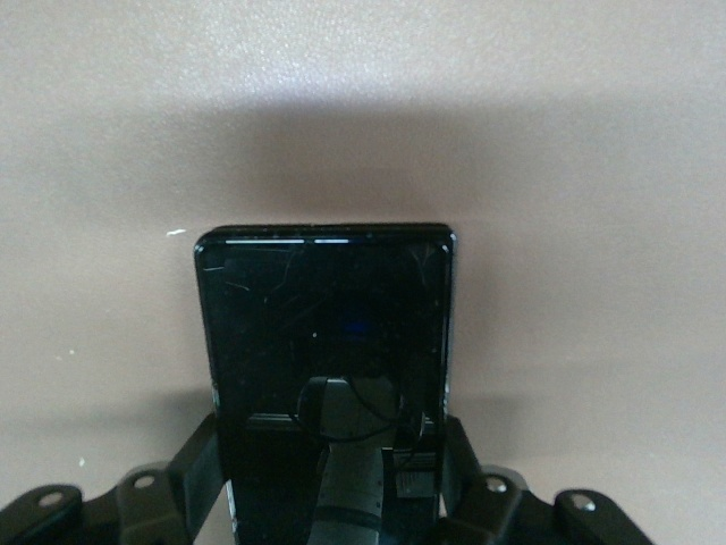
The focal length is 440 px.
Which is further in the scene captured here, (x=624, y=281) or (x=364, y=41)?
(x=624, y=281)

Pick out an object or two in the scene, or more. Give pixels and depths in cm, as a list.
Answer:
- phone [328,342]: 12.4 cm

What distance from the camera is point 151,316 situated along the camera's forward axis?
133 millimetres

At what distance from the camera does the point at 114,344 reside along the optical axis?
13.6 cm

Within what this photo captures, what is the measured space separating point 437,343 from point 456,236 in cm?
3.1

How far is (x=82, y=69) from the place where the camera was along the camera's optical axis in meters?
0.11

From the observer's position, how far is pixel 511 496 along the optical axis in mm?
105

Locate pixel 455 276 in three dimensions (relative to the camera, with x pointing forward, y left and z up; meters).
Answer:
(0.119, -0.024, -0.001)

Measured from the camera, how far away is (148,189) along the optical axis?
0.395 ft

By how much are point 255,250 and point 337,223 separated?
2.4 cm

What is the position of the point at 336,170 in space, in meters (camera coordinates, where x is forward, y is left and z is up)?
(0.120, 0.008, 0.028)

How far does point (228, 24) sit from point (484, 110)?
0.07 metres

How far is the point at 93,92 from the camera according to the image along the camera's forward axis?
0.11m

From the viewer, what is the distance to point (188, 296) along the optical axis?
13.1 cm

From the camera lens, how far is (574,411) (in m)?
0.15

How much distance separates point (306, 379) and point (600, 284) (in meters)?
0.09

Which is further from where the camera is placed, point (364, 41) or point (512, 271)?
point (512, 271)
